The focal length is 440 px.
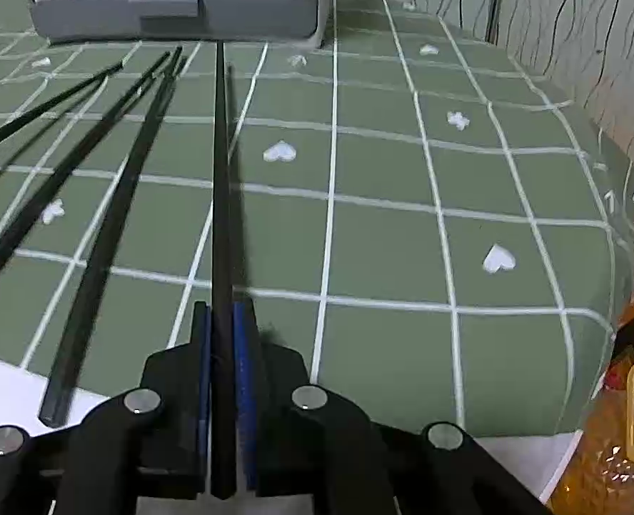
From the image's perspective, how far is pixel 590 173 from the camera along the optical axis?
209 mm

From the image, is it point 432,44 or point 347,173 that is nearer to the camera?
point 347,173

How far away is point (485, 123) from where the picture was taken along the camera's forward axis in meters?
0.23

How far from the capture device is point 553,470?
0.12 meters

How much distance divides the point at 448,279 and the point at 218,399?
0.326 ft

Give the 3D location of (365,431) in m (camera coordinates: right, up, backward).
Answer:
(0.010, -0.032, -0.077)

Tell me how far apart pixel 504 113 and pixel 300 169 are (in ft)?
0.47

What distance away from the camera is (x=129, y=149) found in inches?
7.75

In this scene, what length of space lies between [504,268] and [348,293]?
0.222 ft

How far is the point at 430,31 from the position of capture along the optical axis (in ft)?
1.06

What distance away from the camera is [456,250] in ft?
0.57

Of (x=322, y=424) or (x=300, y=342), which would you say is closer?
(x=322, y=424)

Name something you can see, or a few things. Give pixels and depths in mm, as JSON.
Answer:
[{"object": "green checked cloth", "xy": [401, 255], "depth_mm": 170}]

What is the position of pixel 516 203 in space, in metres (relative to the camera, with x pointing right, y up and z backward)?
(0.097, 0.023, -0.195)

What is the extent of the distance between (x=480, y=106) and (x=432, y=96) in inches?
1.24

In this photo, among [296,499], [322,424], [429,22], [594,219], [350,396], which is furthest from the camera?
[429,22]

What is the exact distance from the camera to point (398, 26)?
326 mm

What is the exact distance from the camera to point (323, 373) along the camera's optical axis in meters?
0.14
